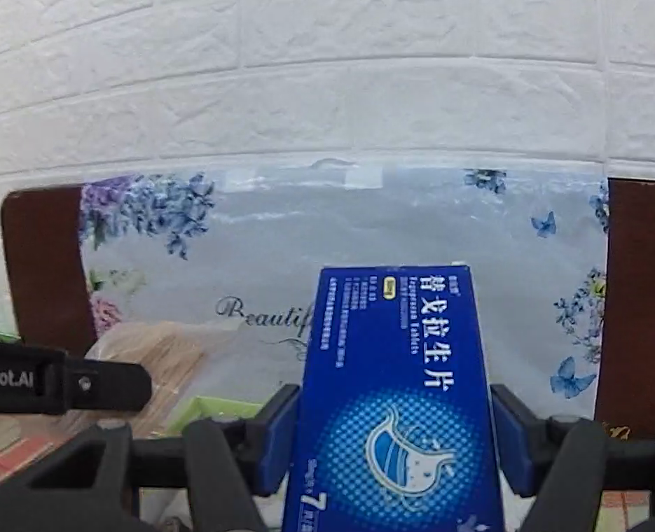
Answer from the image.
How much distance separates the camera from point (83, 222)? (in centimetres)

Around 48.7cm

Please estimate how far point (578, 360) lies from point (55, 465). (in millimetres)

Around 383mm

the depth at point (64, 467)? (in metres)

Around 0.077m

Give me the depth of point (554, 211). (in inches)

Around 13.9in

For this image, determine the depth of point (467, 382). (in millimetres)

Around 125mm

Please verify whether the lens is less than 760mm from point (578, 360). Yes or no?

Yes

